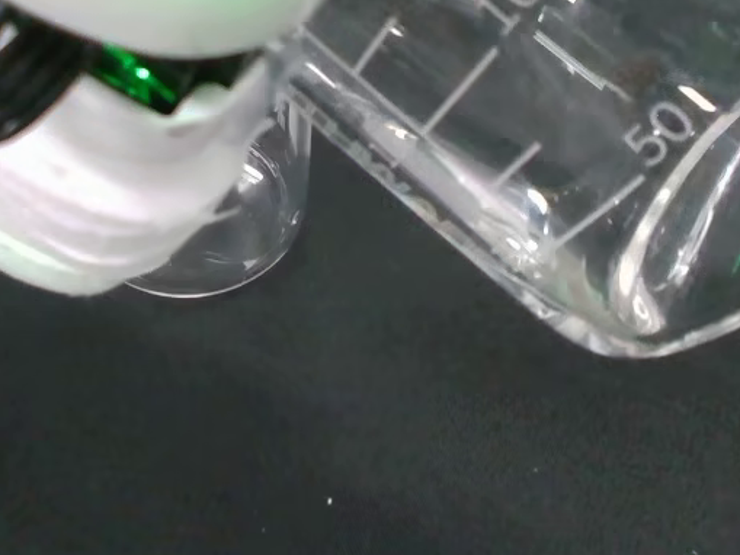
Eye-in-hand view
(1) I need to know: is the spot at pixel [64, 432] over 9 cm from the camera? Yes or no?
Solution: yes
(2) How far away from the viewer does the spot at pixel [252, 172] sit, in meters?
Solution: approximately 0.253 m
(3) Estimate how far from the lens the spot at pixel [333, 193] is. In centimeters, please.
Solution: approximately 25.5 cm
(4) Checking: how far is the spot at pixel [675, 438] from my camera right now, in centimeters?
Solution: approximately 22.9 cm
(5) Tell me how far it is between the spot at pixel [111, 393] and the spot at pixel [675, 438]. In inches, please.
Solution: approximately 5.6 in
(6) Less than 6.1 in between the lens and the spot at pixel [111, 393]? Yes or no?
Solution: no
